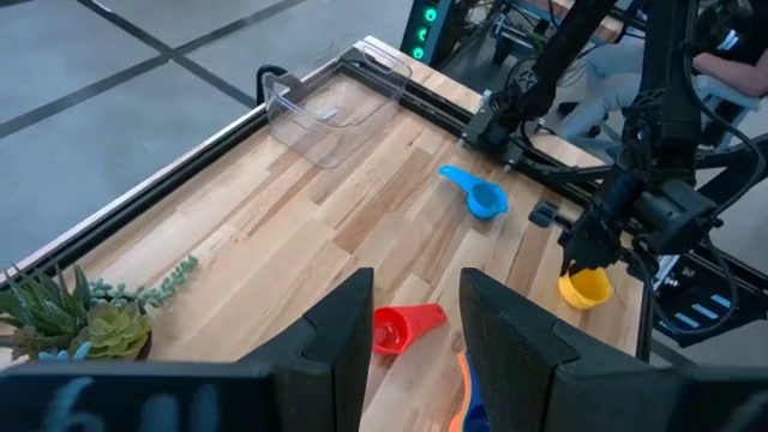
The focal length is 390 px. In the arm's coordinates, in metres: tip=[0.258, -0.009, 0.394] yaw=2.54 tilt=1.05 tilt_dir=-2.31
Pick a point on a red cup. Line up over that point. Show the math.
Red cup: pixel (403, 323)
Going straight down, the gripper lands: below the picture
Error right in the picture ≈ 0.102 m
Error up in the picture ≈ 0.166 m
Picture right, in the arm's axes = (cos(yaw), sin(yaw)) = (cos(2.54), sin(2.54)) = (-0.824, 0.566)
Picture up, in the arm's axes = (-sin(yaw), cos(yaw)) = (-0.566, -0.824)
Move = error right × picture right + error up × picture up = 0.102 × (-0.824, 0.566) + 0.166 × (-0.566, -0.824) = (-0.178, -0.079) m
New position = tip + move = (0.258, -0.009) + (-0.178, -0.079) = (0.080, -0.088) m
Distance to move = √((-0.178)² + (-0.079)²) = 0.195 m
Lined up before the move (within 0.02 m)? 0.195 ≥ 0.02, so no
